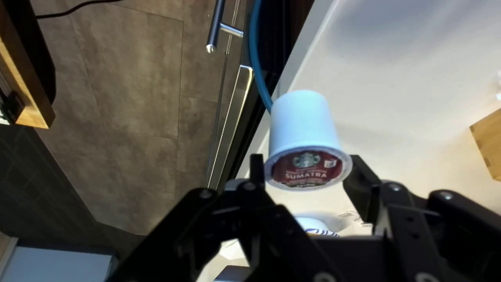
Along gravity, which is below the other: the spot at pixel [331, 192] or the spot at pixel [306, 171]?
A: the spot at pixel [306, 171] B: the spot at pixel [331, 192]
B
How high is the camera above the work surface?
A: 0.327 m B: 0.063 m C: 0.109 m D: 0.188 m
D
